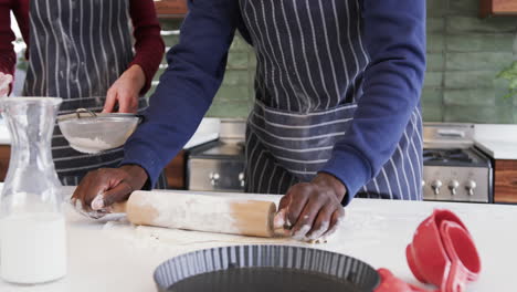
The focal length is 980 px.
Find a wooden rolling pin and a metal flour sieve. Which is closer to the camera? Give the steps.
Wooden rolling pin: pixel (200, 212), depth ≈ 165.3 cm
Metal flour sieve: pixel (96, 129), depth ≈ 186.5 cm
Comparison: 165.3 < 186.5
Closer to the camera: wooden rolling pin
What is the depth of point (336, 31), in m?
1.97
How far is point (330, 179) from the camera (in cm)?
166.5
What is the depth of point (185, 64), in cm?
205.5
